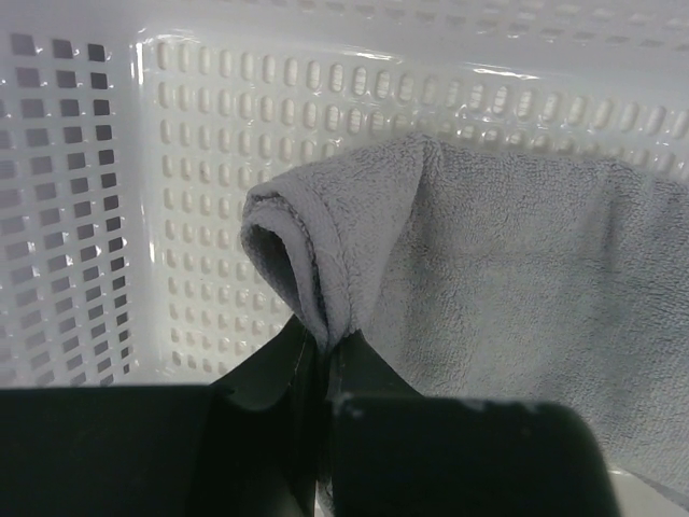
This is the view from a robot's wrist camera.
Query: What depth would a depth sensor at the camera report for the surface at (33, 183)?
A. 6.4 inches
B. 12.1 inches
Result: A
Query: distance camera the surface at (422, 173)
A. 10.8 inches
B. 6.5 inches
Result: B
Query: How far back from the lens is the surface at (406, 254)?
A. 10.1 inches
B. 14.2 inches
C. 20.0 inches
D. 7.2 inches
Result: D
Query: So how far away from us is the surface at (630, 173) in this picture?
A. 1.3 inches
B. 6.3 inches
C. 13.9 inches
D. 2.9 inches
Result: B
Query: Distance between the surface at (459, 364) and the surface at (473, 302) please
A. 2.4 inches
B. 3.5 inches
C. 1.2 inches
D. 1.7 inches
Result: C
Query: How far does the surface at (473, 302) lie from the point of view of this shot?
A. 3.9 inches
B. 7.2 inches
C. 13.5 inches
Result: B
Query: Quick one: depth of the surface at (20, 247)?
A. 11.6 inches
B. 6.5 inches
Result: B
Query: Depth reading at the surface at (459, 364)?
A. 3.4 inches
B. 7.5 inches
C. 5.1 inches
D. 2.3 inches
Result: B
